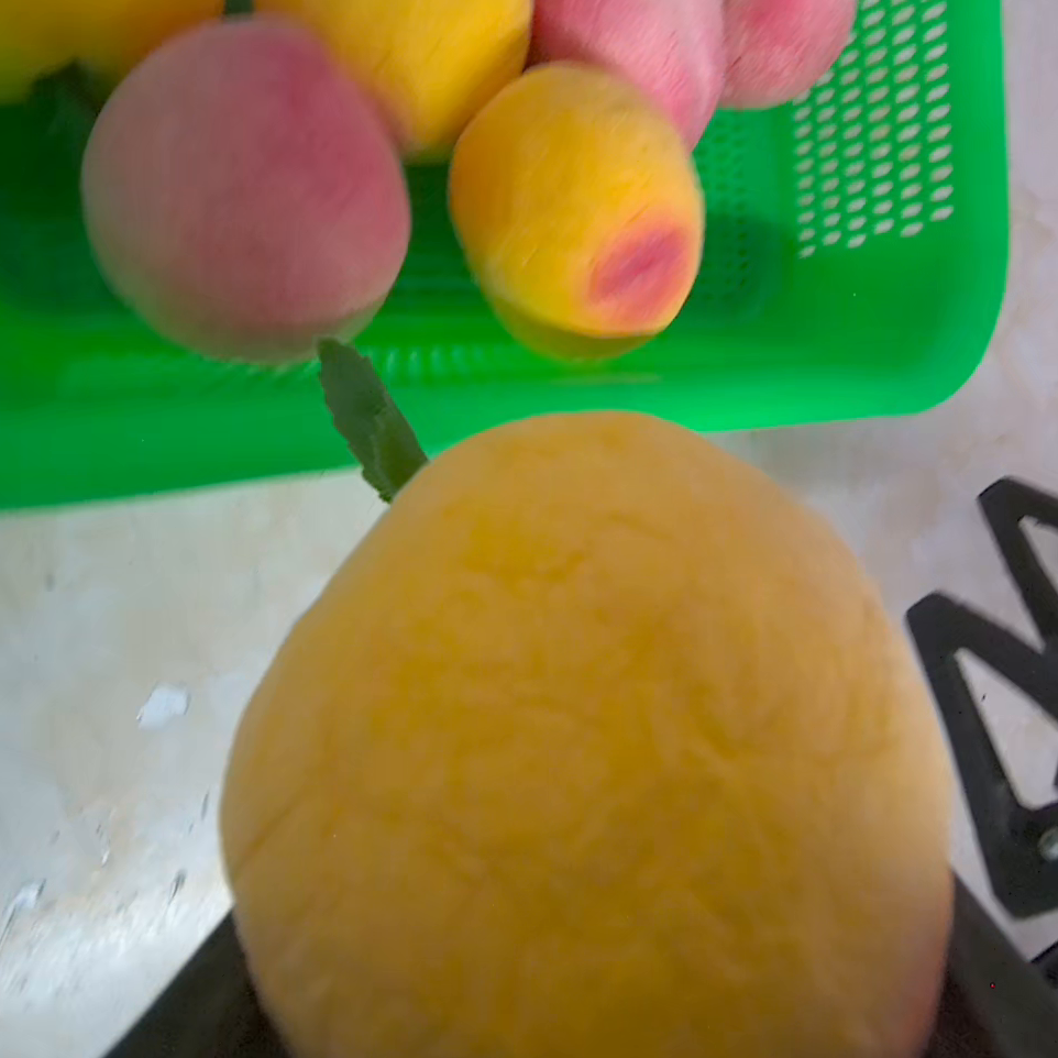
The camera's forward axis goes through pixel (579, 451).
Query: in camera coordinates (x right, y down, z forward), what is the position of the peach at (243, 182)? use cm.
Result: (-7.1, -4.9, 15.0)
